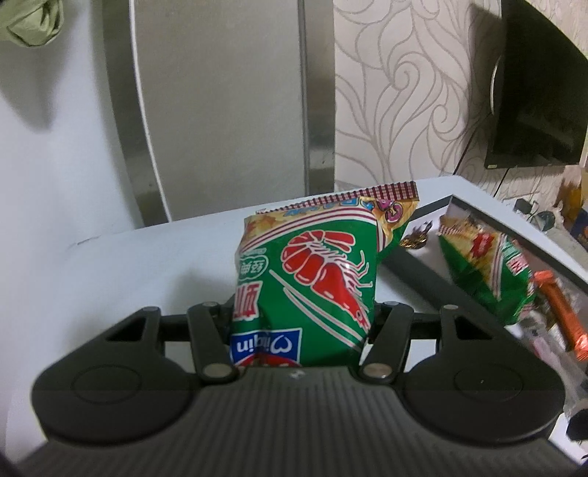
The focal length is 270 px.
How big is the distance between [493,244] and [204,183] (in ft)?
1.506

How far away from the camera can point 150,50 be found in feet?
1.069

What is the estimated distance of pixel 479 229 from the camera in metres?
0.241

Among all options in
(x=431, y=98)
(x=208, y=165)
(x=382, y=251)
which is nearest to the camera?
(x=382, y=251)

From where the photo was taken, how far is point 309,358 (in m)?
0.082

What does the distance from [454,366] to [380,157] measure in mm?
607

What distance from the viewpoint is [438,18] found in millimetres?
435

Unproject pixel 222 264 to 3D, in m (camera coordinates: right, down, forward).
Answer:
(-0.093, 0.046, 0.326)

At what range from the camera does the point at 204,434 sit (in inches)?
1.56

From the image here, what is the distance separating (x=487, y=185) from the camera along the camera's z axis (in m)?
0.756

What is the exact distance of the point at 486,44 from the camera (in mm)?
484

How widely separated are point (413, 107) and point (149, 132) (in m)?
0.561

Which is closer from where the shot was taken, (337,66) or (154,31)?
(154,31)

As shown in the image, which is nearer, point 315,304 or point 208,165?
point 315,304

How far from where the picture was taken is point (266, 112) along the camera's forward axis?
0.442 meters

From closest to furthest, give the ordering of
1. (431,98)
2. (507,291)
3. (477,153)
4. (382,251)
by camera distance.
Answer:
(382,251) < (507,291) < (431,98) < (477,153)

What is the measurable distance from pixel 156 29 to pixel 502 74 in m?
0.754

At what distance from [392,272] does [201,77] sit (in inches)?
16.08

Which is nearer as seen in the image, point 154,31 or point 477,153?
point 154,31

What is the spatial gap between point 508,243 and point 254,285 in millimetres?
254

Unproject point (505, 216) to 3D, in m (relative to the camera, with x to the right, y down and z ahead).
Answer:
(0.382, -0.020, 0.397)

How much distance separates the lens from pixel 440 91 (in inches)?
21.44

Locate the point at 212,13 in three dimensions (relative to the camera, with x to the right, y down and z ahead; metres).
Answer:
(-0.138, -0.343, 0.322)
